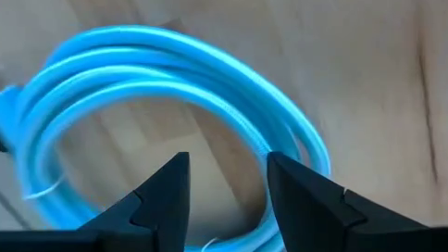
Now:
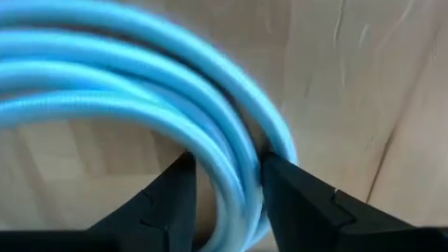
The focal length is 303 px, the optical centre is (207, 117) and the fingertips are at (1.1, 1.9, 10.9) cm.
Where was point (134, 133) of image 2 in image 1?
[173, 104]
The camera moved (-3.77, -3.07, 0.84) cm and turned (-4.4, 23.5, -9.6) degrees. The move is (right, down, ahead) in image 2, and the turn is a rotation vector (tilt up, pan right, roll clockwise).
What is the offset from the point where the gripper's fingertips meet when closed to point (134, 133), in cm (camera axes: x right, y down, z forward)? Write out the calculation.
Same point in image 1: (173, 104)
Lens distortion: small
Without the rotation = (173, 104) rotated by (4.4, -23.5, 9.6) degrees = (38, 59)
Parallax in x = 38 - 134 = -96 px
Pixels from centre = 38 - 207 = -169 px
Depth = (focal length * move right - pixels from centre * move ahead) / parallax = (303 * (-3.77) - (-169) * 0.84) / (-96) = (-1142.31 - (-141.96)) / (-96) = -1000.35 / (-96) = 10.4 cm
Right of the camera = (x - centre x) * depth / focal length = (134 - 207) * 10.4 / 303 = -2.5 cm
Down from the camera = (y - centre y) * depth / focal length = (133 - 117) * 10.4 / 303 = 0.5 cm
Offset = (right, down, depth) - fingertips = (-2.5, 0.5, 10.4) - (1.1, 1.9, 10.9) = (-3.6, -1.4, -0.5) cm
Between the fingers? maybe
